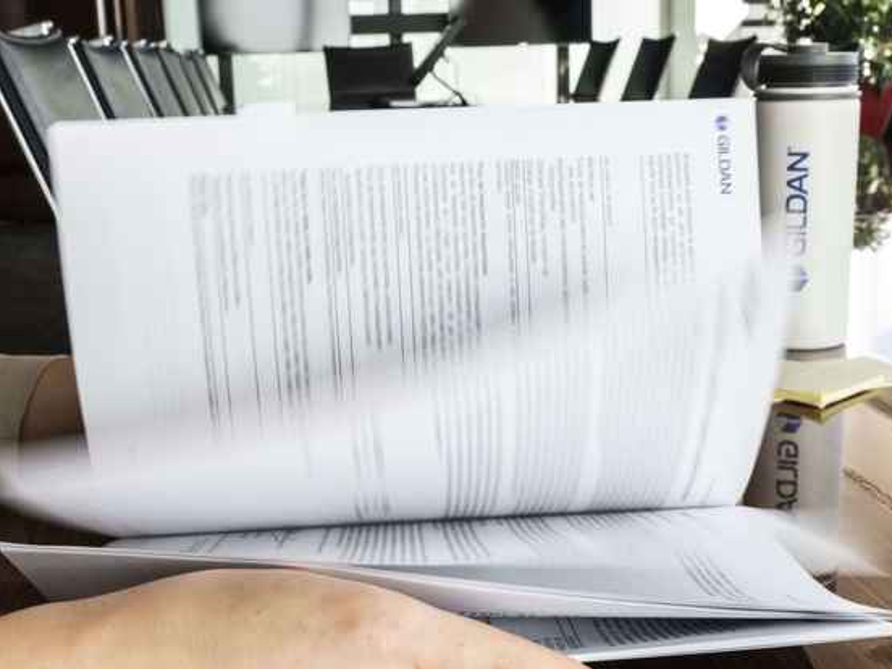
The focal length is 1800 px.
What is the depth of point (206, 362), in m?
1.104
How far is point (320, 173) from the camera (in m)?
1.110
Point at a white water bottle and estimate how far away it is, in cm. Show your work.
Location: (810, 178)
Endpoints: (800, 46), (816, 349)
Span in pixels = sqrt((816 - 800)^2 + (349 - 46)^2) = 303 px
Real span: about 23.5 cm
Depth = focal length * real span / span in pixels = 1800 * 23.5 / 303 = 139.6 cm
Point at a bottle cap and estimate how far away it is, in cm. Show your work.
Location: (800, 67)
Endpoints: (742, 65), (860, 67)
Span in pixels = sqrt((860 - 742)^2 + (67 - 65)^2) = 118 px
Real span: about 9.0 cm
Depth = focal length * real span / span in pixels = 1800 * 9.0 / 118 = 137.3 cm
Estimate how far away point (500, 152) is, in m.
1.130
